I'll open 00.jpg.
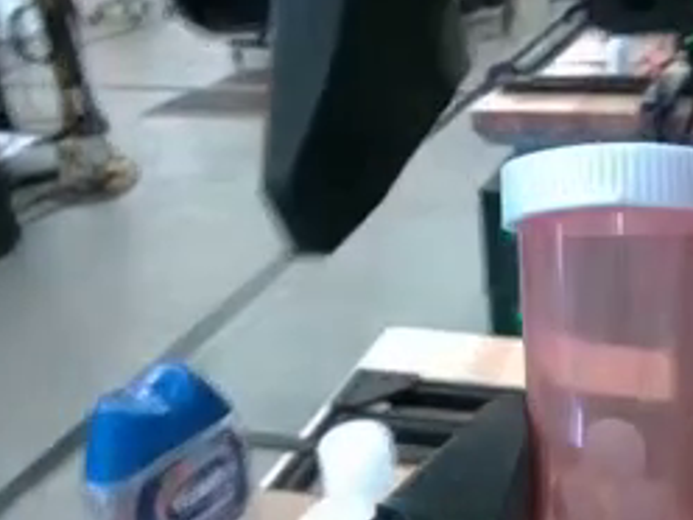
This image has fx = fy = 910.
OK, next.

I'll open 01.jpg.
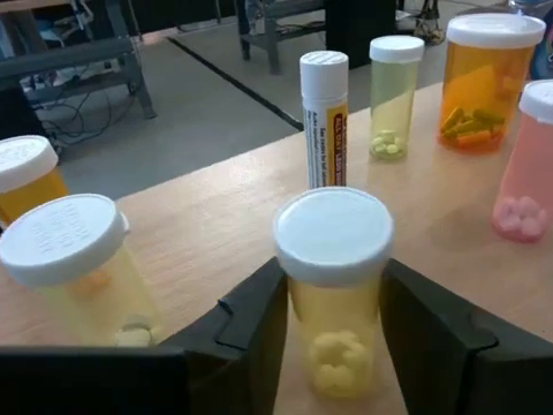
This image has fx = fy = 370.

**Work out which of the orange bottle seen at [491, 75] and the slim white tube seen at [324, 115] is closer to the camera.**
slim white tube

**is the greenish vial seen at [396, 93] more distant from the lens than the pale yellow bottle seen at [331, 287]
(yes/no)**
Yes.

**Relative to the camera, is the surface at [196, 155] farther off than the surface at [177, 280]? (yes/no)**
Yes.

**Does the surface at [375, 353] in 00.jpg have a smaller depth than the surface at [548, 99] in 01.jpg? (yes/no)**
No.

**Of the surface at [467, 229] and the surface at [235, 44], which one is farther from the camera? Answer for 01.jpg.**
surface at [235, 44]

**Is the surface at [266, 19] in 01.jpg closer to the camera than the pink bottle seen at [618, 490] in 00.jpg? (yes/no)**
No.

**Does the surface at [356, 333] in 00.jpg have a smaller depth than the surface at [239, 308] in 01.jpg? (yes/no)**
No.

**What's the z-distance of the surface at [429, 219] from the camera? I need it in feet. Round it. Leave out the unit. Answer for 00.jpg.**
11

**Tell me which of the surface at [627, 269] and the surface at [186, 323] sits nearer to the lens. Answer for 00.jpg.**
surface at [627, 269]

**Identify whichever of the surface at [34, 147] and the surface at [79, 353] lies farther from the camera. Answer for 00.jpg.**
surface at [34, 147]

